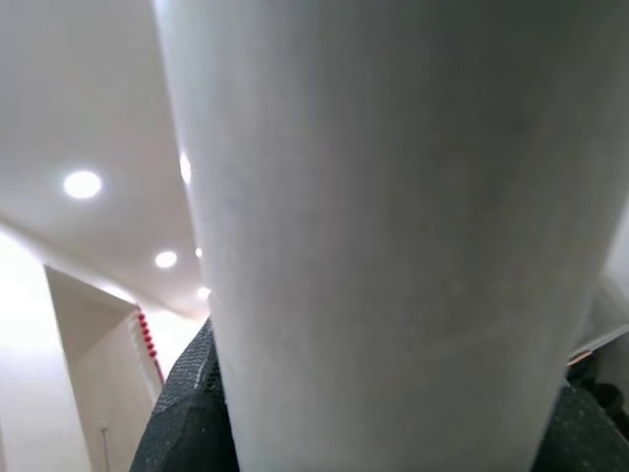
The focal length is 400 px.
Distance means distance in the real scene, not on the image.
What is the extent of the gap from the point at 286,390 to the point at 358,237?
0.093ft

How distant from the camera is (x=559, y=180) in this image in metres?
0.050

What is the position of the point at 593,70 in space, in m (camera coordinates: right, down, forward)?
(0.033, -0.019, 0.047)

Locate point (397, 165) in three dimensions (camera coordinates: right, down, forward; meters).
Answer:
(0.009, -0.008, 0.046)

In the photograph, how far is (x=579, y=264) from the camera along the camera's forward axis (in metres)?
0.066

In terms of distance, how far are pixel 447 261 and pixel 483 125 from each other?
0.65 inches

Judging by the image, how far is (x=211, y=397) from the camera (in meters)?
0.064

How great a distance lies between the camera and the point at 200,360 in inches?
2.72

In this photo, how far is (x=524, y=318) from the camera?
0.055 m

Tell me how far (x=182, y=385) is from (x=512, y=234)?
5.5 centimetres

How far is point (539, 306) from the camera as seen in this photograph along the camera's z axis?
0.183 feet

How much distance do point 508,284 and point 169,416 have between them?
0.054 meters

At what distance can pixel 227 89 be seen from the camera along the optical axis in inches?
2.06

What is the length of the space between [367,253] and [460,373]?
0.023 metres

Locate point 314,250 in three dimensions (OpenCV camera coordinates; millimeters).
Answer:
(0, 2, 51)

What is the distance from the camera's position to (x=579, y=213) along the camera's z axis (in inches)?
2.14

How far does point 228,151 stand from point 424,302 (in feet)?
0.108

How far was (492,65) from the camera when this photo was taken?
0.141 feet
